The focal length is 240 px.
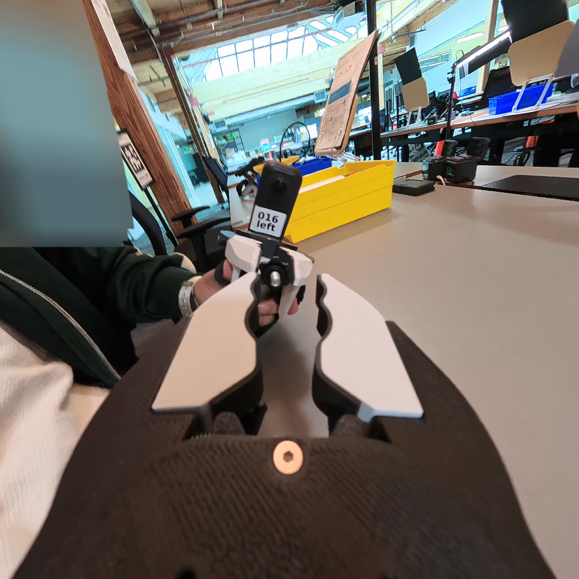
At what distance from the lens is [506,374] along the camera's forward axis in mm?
196

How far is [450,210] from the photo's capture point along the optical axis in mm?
493

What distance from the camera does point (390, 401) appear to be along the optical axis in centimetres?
6.6

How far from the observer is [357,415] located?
0.066 metres

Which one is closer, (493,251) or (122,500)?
(122,500)

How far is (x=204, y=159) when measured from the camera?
2.238 meters

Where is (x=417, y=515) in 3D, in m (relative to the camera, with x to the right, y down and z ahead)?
(0.023, 0.040, 0.043)

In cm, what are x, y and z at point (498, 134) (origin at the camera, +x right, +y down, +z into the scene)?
(143.5, -106.2, 166.9)

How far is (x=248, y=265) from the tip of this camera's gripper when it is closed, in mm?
32

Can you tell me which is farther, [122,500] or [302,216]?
[302,216]

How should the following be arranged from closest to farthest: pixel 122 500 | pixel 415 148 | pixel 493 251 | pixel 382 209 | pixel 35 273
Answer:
pixel 122 500 → pixel 35 273 → pixel 493 251 → pixel 382 209 → pixel 415 148

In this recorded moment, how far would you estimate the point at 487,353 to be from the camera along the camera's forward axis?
8.42 inches

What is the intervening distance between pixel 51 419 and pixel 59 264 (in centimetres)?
20.6

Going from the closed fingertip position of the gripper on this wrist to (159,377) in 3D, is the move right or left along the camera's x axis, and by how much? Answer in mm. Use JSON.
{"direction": "left", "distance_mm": 37}

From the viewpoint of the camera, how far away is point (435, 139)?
2150mm

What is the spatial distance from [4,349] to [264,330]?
21.5cm

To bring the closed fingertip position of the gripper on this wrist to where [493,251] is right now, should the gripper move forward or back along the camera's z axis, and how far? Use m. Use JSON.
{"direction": "forward", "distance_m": 0.193}

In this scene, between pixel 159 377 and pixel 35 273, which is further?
pixel 35 273

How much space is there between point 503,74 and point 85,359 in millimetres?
4052

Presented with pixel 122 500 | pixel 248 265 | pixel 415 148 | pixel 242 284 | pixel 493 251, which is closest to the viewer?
pixel 122 500

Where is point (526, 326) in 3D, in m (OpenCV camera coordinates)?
(0.222, 0.034, 0.228)

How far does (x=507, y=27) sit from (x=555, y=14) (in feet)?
0.773

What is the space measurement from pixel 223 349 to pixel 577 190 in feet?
2.182

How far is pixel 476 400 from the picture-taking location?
184 millimetres

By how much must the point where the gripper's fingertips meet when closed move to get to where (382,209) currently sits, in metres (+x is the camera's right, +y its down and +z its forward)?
(0.226, -0.186, 0.442)

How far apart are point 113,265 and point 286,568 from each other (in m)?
0.424

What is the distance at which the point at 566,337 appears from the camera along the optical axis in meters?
0.209
